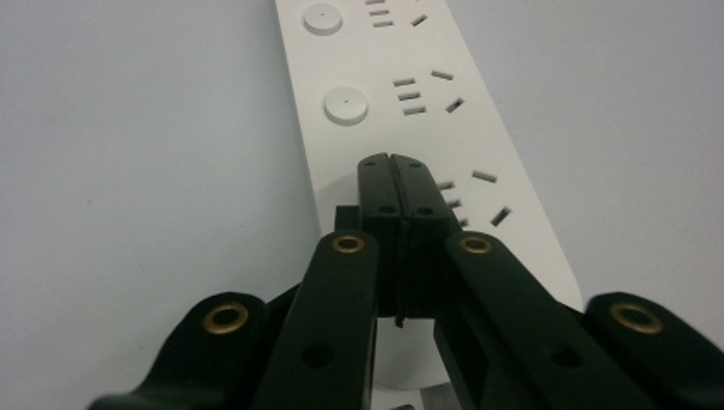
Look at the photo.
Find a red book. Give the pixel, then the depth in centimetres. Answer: not in view
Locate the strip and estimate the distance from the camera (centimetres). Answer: (376, 94), 13.2 cm
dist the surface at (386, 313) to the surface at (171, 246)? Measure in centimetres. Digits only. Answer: 9.3
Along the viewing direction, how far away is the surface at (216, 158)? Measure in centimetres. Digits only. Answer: 15.4
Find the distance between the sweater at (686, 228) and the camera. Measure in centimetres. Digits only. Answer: not visible
